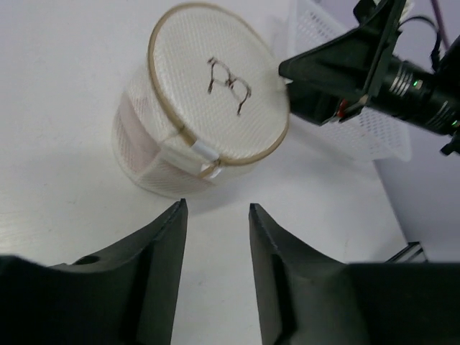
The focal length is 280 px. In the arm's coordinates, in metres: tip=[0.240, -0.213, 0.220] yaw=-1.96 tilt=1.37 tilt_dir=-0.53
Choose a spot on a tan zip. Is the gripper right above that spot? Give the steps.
Tan zip: pixel (272, 149)
Spot straight below the gripper: (116, 257)
Gap right in the picture ≈ 0.102 m
Gap up in the picture ≈ 0.099 m
Picture right, in the arm's axes = (cos(yaw), sin(yaw)) = (cos(-1.96), sin(-1.96)) = (-0.379, -0.925)
Picture up, in the arm's axes = (-sin(yaw), cos(yaw)) = (0.925, -0.379)
Move = gap right × picture right + gap up × picture up = 0.102 × (-0.379, -0.925) + 0.099 × (0.925, -0.379) = (0.053, -0.132) m
Goal = tip + move = (0.240, -0.213) + (0.053, -0.132) = (0.293, -0.345) m
Distance to move = √(0.053² + (-0.132)²) = 0.142 m
Lined up (within 0.02 m)? 0.142 ≥ 0.02, so no
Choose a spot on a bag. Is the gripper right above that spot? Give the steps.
Bag: pixel (209, 108)
Spot straight below the gripper: (116, 257)
Gap right in the picture ≈ 0.022 m
Gap up in the picture ≈ 0.110 m
Picture right, in the arm's axes = (cos(yaw), sin(yaw)) = (cos(-1.96), sin(-1.96)) = (-0.379, -0.925)
Picture up, in the arm's axes = (-sin(yaw), cos(yaw)) = (0.925, -0.379)
Move = gap right × picture right + gap up × picture up = 0.022 × (-0.379, -0.925) + 0.110 × (0.925, -0.379) = (0.093, -0.062) m
Goal = tip + move = (0.240, -0.213) + (0.093, -0.062) = (0.333, -0.275) m
Distance to move = √(0.093² + (-0.062)²) = 0.112 m
Lined up (within 0.02 m)? 0.112 ≥ 0.02, so no
